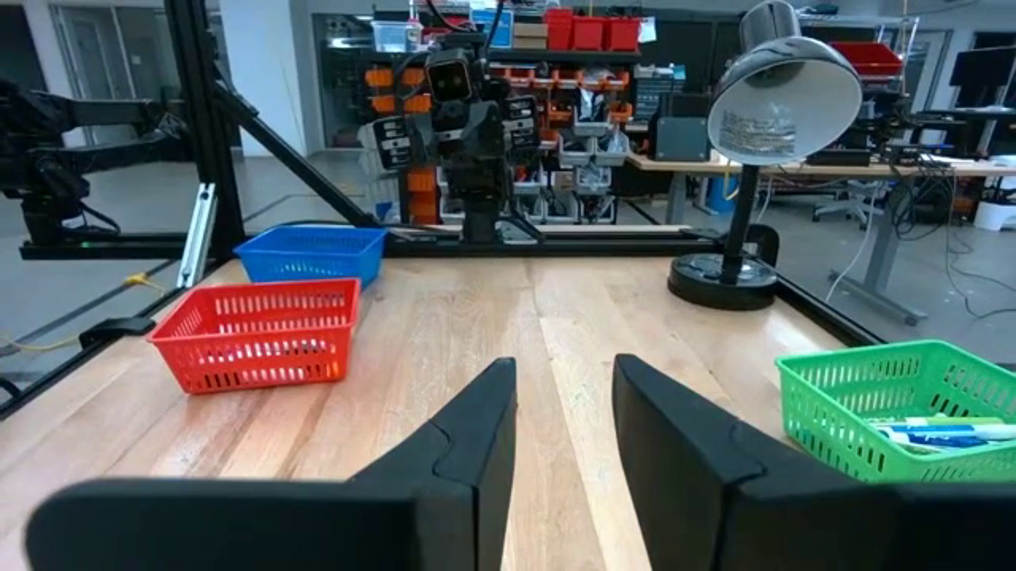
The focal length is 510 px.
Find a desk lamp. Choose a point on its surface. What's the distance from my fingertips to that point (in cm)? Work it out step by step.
Where the fingertips would meet: pixel (560, 374), depth: about 10.9 cm
Desk lamp: pixel (785, 110), depth: about 50.0 cm
Forward = object depth - fingertip depth = 50.0 - 10.9 = 39.1 cm
Right of the fingertips: about 25.9 cm
Down from the fingertips: about -19.3 cm
Straight-line distance = sqrt(forward^2 + right^2 + down^2) = sqrt(39.1^2 + 25.9^2 + (-19.3)^2) = 50.7 cm
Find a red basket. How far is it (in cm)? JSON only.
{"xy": [251, 335], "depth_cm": 39.1}
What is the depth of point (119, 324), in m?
0.51
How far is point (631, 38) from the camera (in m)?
2.15
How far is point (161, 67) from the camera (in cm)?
468.4
